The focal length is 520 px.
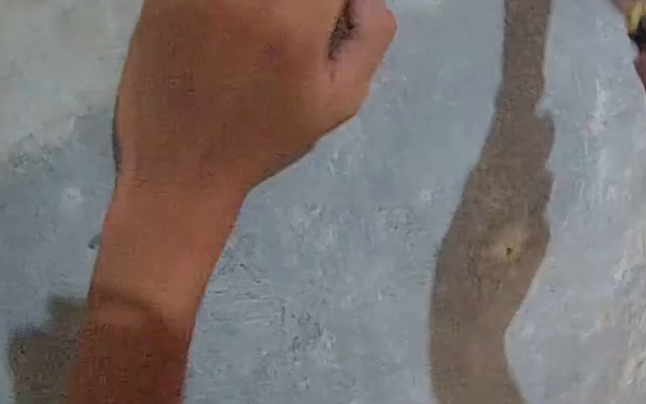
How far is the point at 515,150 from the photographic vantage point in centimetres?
28.4

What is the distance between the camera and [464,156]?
0.894 ft

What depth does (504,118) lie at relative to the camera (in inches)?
10.67

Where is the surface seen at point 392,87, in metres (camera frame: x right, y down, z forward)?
(0.032, -0.056, 0.245)

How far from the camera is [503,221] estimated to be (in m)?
0.305

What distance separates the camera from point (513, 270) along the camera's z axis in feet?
1.074

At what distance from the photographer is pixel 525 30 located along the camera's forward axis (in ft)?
0.820

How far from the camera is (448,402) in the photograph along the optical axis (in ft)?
1.196

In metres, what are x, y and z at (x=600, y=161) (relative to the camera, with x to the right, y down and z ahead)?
(0.184, -0.032, 0.311)

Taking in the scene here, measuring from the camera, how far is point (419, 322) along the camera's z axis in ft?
1.037

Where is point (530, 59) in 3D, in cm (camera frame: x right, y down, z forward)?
(10.9, -8.2, 26.0)

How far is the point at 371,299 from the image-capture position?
29.6cm
